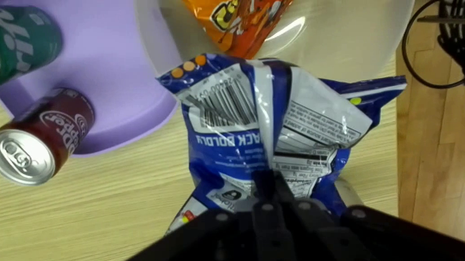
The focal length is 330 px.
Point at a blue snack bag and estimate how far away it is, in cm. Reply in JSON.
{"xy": [273, 119], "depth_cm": 14.8}
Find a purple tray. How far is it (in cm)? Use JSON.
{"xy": [102, 66], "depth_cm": 33.9}
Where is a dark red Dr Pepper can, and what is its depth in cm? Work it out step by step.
Position in the image: (34, 144)
Edge pixels: (25, 112), (63, 164)
Size in pixels = √((63 − 25)² + (164 − 112)²) = 64 px
Physical size ≈ 5.3 cm
Depth = focal length × physical size / size in pixels = 330 × 5.3 / 64 = 27.3 cm
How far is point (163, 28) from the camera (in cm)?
28.3
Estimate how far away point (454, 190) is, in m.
1.283
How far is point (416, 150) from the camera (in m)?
1.196
